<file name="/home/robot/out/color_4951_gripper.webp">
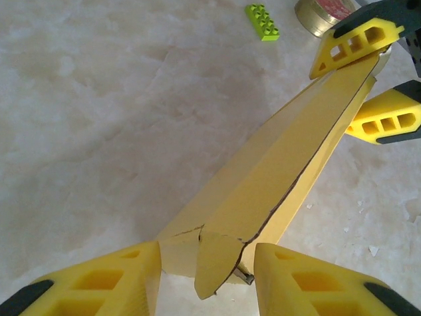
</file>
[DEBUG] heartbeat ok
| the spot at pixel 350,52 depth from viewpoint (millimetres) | 186 |
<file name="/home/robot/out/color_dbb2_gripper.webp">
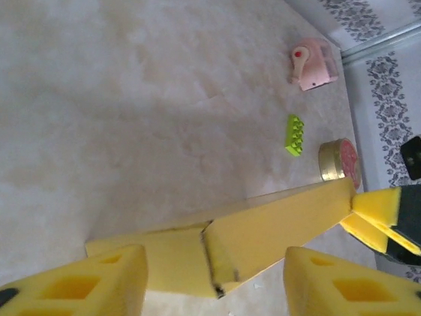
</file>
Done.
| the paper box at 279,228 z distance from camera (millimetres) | 175 |
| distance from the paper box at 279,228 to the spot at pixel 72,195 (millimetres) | 154 |
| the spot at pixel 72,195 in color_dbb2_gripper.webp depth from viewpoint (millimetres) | 224 |
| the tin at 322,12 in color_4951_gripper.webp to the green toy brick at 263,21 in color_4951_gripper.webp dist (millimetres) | 109 |
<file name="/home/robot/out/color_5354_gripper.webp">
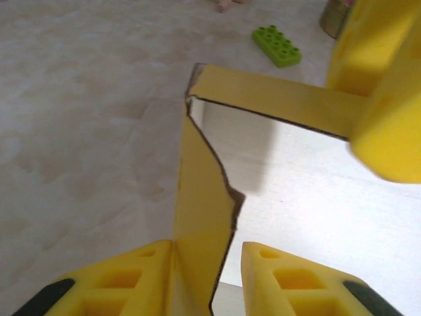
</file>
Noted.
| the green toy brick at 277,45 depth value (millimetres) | 301 |
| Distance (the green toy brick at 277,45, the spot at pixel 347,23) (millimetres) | 221 |
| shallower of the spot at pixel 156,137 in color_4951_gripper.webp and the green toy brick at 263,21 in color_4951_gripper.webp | spot at pixel 156,137 in color_4951_gripper.webp |
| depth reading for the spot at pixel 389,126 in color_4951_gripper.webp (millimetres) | 202 |
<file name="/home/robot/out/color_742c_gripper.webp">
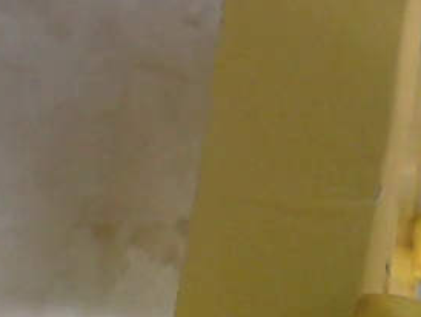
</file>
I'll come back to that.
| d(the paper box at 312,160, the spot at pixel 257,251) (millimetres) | 18 |
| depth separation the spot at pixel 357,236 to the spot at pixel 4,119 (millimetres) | 45 |
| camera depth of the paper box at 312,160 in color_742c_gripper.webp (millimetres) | 105 |
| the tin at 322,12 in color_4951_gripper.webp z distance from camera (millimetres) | 423 |
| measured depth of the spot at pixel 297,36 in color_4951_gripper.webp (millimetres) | 435 |
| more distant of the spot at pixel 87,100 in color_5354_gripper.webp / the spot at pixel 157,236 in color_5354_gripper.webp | spot at pixel 87,100 in color_5354_gripper.webp |
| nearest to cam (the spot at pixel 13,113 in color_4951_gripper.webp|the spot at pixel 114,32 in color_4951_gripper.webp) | spot at pixel 13,113 in color_4951_gripper.webp |
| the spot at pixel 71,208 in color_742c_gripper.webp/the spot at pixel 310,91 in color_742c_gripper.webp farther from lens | spot at pixel 71,208 in color_742c_gripper.webp |
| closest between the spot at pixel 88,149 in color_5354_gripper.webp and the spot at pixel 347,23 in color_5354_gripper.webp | spot at pixel 347,23 in color_5354_gripper.webp |
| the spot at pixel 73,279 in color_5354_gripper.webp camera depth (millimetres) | 64 |
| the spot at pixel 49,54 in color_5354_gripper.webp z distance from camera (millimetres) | 272 |
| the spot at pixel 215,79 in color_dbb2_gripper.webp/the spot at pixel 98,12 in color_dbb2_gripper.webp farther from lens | spot at pixel 215,79 in color_dbb2_gripper.webp |
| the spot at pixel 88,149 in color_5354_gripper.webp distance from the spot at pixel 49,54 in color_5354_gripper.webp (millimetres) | 139 |
